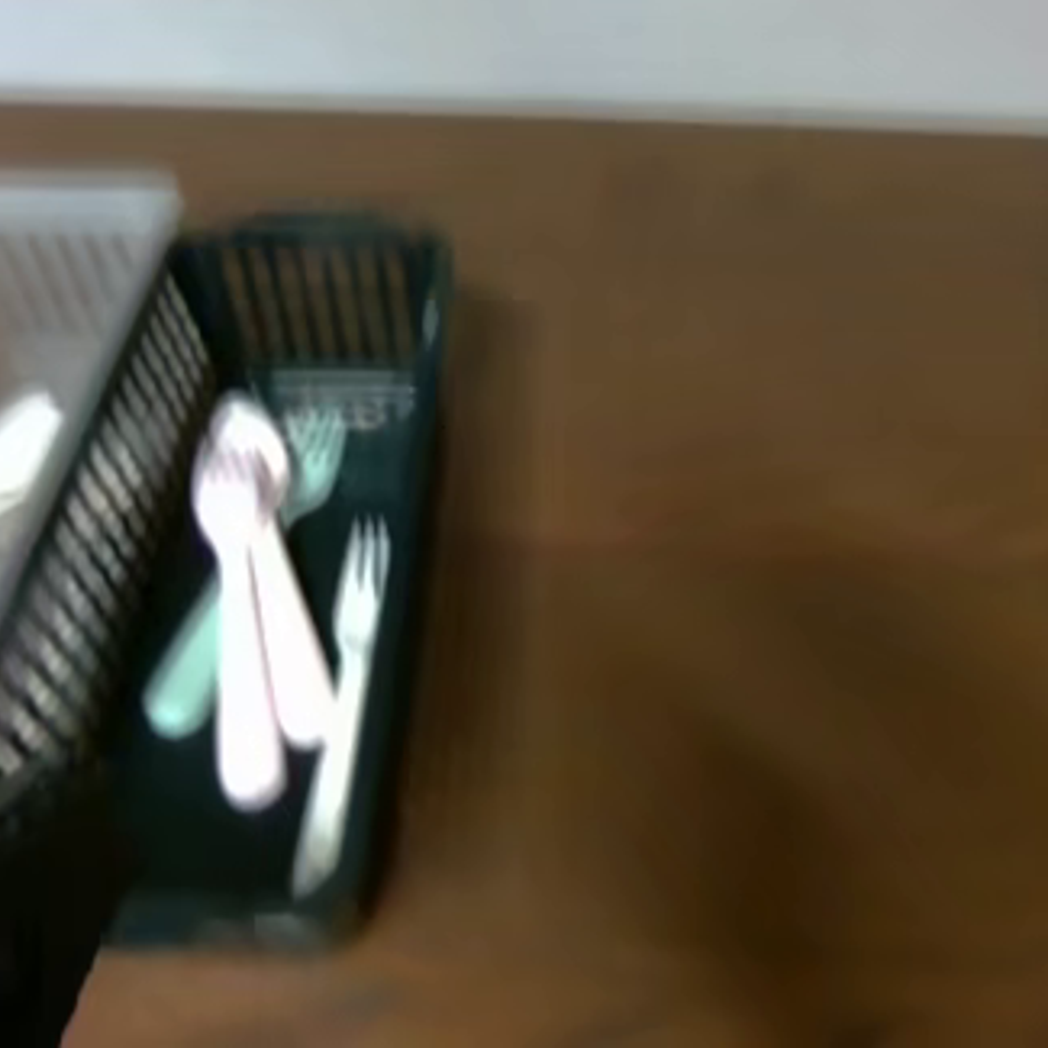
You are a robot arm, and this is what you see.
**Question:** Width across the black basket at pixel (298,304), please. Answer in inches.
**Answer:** approximately 5.2 in

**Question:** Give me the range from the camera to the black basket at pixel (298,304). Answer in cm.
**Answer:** approximately 47.4 cm

